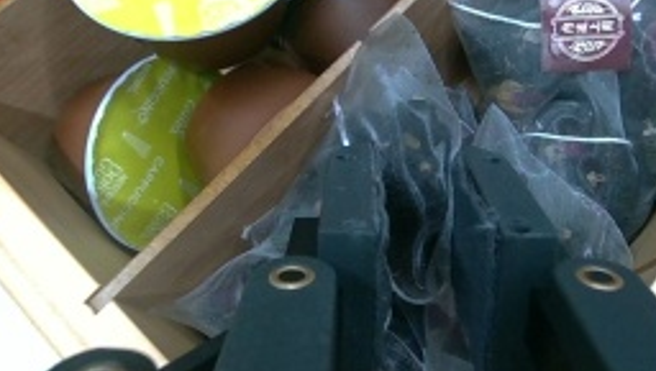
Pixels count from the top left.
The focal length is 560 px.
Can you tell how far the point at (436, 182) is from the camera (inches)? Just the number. 3.5
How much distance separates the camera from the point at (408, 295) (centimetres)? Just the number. 8.9
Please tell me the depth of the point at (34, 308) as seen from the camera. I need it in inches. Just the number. 3.9
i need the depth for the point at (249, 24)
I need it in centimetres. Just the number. 11.3
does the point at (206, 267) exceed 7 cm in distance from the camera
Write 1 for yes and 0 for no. 1
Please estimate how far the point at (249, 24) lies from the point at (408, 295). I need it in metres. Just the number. 0.063
